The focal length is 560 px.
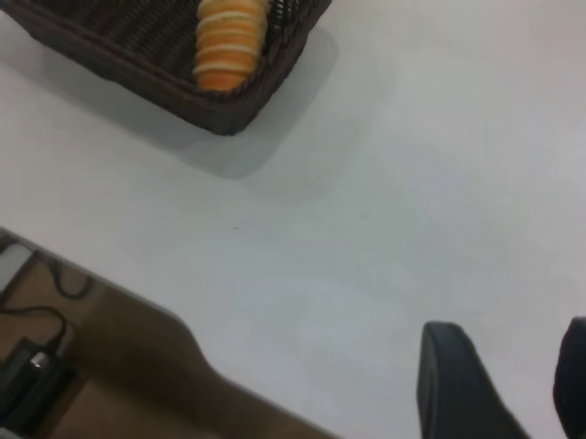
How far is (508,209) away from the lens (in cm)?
47.6

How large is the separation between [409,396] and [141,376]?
0.984 meters

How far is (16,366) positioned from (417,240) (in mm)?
1095

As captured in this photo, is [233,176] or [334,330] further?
[233,176]

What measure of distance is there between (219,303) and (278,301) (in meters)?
0.046

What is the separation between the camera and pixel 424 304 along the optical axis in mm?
436

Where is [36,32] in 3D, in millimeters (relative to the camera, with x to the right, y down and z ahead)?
(-218, -166, 486)

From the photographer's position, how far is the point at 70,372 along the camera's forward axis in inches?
49.97

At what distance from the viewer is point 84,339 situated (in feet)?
4.280

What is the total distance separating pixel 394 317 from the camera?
431 millimetres

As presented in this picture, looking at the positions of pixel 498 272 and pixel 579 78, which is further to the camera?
pixel 579 78

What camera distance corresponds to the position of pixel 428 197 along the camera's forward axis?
478mm

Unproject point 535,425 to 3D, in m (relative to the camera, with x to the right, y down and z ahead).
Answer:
(0.176, 0.144, 0.400)

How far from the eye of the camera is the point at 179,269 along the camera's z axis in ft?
1.449

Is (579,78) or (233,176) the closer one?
(233,176)

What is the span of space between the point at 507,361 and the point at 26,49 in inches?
19.87

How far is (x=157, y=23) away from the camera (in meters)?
0.541

